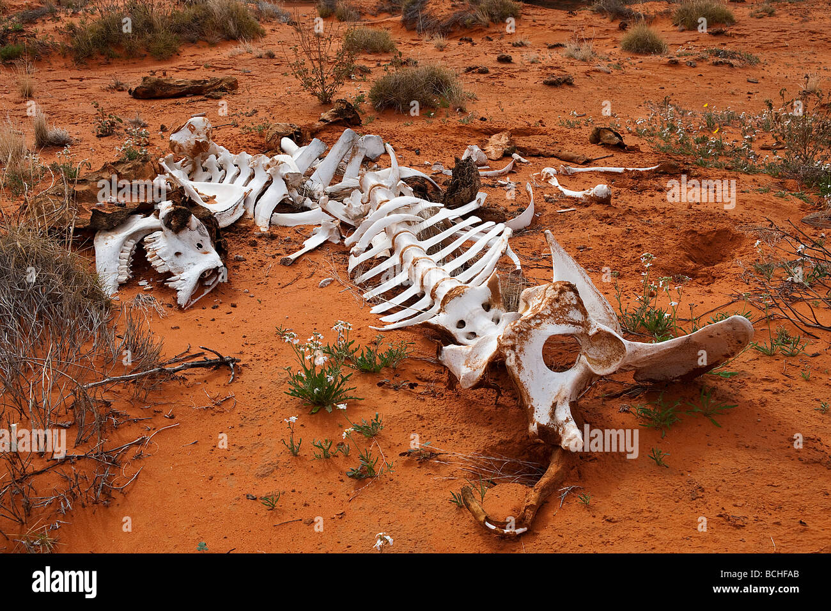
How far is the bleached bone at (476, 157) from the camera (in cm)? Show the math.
Opposite edges: (464, 151), (487, 162)
Actual span ≈ 30.1 cm
Apparent span = √((487 - 464)² + (162 - 151)²) = 25 px
Focal length ≈ 610 px
Distance from the camera = focal length · actual span / apparent span = 610 · 30.1 / 25 = 734.4 cm
